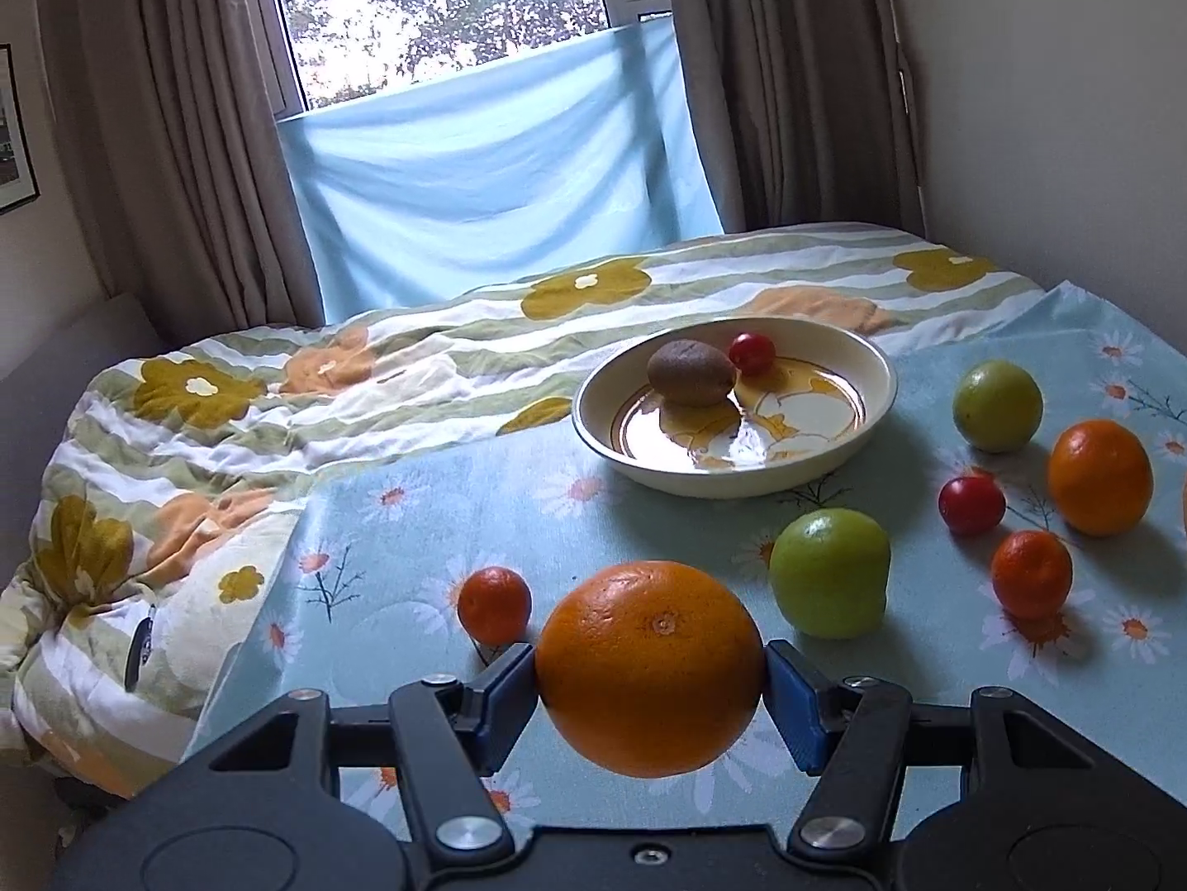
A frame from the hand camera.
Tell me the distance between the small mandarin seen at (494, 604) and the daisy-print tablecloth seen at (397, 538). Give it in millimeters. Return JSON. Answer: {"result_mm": 134}
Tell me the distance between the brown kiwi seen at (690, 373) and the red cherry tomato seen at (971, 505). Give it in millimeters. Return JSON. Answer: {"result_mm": 194}
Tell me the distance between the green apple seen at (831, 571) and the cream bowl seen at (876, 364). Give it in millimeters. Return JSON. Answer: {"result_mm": 193}
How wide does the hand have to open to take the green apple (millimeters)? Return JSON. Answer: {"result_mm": 49}
